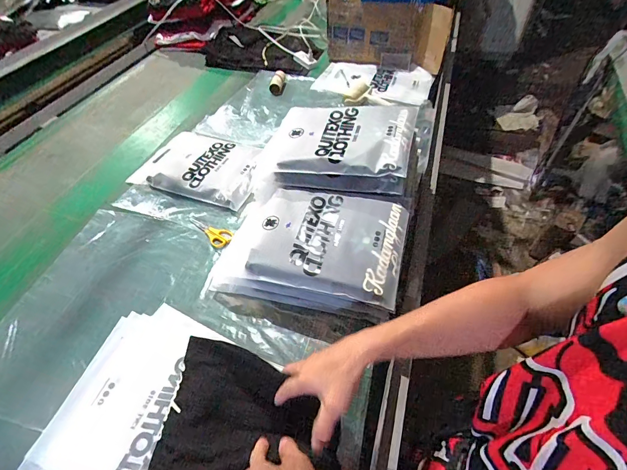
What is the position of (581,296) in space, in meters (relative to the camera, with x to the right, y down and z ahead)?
(0.267, 0.061, 0.341)

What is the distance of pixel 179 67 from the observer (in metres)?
1.463

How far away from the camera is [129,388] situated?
586mm

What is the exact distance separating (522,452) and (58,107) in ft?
6.591

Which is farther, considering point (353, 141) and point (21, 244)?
point (21, 244)

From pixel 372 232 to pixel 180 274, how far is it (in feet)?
1.367

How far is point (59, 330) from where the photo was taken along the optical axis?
2.221ft

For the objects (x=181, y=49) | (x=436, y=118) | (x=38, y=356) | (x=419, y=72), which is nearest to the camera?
(x=38, y=356)

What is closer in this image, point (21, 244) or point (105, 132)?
point (21, 244)

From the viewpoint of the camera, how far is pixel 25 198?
93.2 cm

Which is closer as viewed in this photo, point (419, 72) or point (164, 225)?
point (164, 225)

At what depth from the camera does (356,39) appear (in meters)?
1.252

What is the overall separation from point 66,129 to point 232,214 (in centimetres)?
80.5

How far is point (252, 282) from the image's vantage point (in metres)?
0.661

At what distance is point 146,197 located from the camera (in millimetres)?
896

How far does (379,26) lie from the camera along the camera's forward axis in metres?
1.223

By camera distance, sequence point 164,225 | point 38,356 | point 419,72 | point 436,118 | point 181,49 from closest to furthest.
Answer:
point 38,356 < point 164,225 < point 436,118 < point 419,72 < point 181,49

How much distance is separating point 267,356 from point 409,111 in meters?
0.606

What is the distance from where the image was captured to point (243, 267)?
647mm

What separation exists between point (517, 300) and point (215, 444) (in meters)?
0.450

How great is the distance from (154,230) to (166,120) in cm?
50.8

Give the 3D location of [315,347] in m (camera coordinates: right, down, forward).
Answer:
(0.003, 0.204, 0.621)

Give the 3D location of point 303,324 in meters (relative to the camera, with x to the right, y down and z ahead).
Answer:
(-0.020, 0.176, 0.676)
